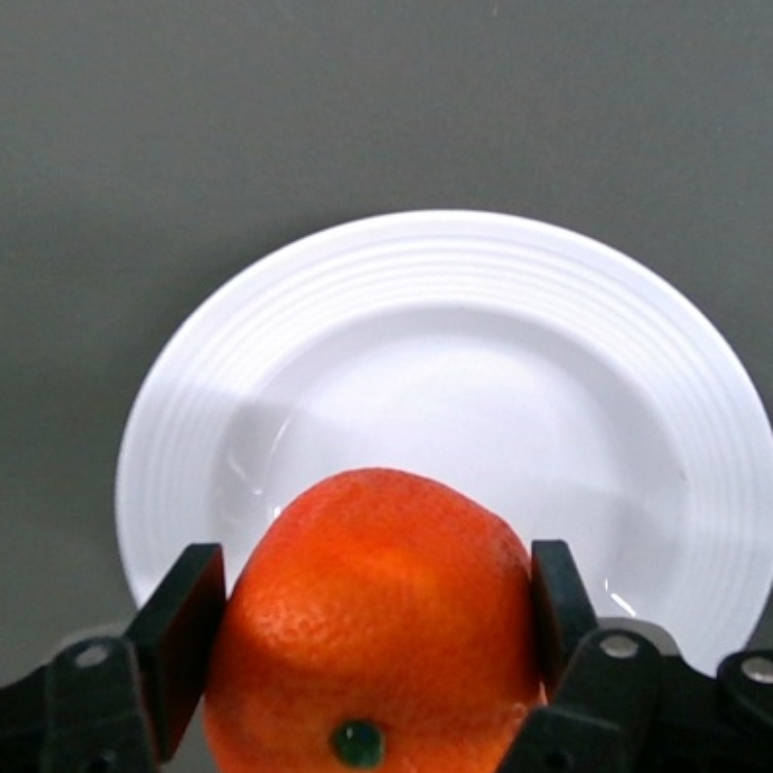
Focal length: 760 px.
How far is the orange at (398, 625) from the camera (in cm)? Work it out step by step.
Actual size: about 5.5 cm
Edge pixels: (222, 625), (532, 625)
Size in pixels = 532 - 222 = 310 px
Depth = focal length * actual size / size in pixels = 760 * 5.5 / 310 = 13.5 cm
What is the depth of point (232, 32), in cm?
23.8
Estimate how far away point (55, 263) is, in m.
0.262
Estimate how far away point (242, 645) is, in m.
0.130
